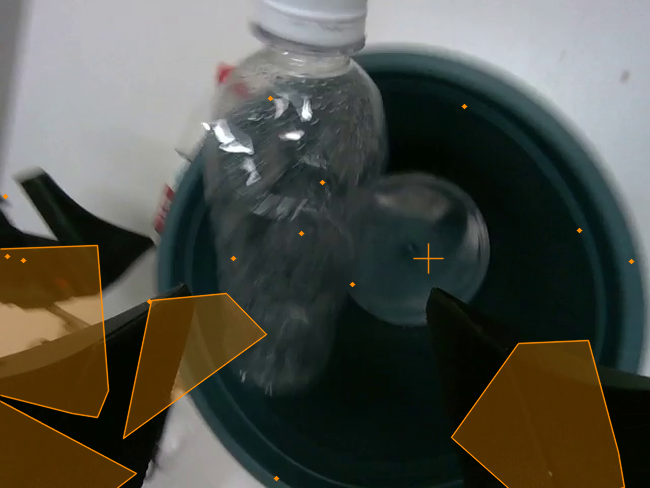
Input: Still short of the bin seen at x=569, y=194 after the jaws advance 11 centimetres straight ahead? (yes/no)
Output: no
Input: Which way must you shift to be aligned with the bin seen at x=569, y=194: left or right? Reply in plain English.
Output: Relative to the gripper, the bin seen at x=569, y=194 is on the right.
